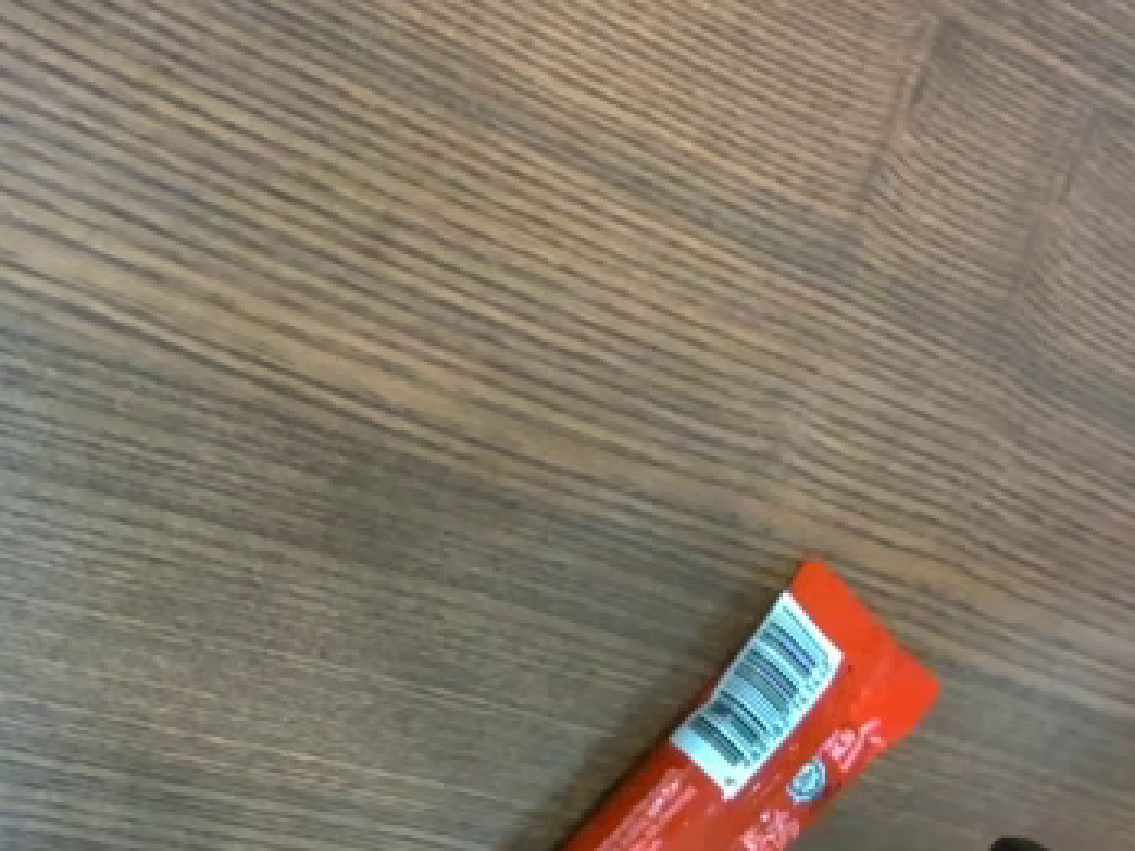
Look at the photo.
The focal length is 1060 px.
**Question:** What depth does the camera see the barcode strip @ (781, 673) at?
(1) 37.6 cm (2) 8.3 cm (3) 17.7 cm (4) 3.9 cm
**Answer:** 3

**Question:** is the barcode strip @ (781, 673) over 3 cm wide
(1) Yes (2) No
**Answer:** 2

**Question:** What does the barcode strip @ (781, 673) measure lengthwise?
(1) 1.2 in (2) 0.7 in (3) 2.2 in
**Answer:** 1

